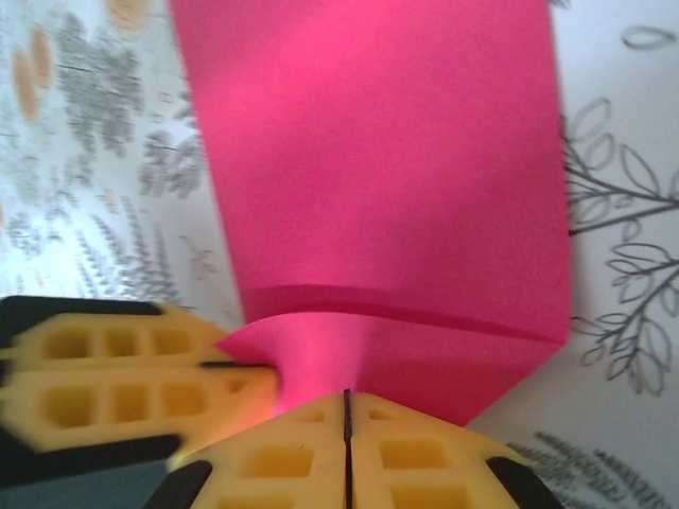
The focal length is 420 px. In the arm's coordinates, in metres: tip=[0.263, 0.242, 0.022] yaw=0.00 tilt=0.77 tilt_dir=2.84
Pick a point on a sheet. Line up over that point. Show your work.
Sheet: at (382, 159)
Spot straight below the gripper: (368, 398)
Gap right in the picture ≈ 0.003 m
Gap up in the picture ≈ 0.056 m
Picture right, in the arm's axes = (cos(yaw), sin(yaw)) = (cos(0.00), sin(0.00)) = (1.000, 0.000)
Picture up, in the arm's axes = (-sin(yaw), cos(yaw)) = (0.000, 1.000)
Move = gap right × picture right + gap up × picture up = 0.003 × (1.000, 0.000) + 0.056 × (0.000, 1.000) = (0.003, 0.056) m
New position = tip + move = (0.263, 0.242) + (0.003, 0.056) = (0.266, 0.298) m
Distance to move = √(0.003² + 0.056²) = 0.056 m
Lined up already (within 0.02 m)? 0.056 ≥ 0.02, so no
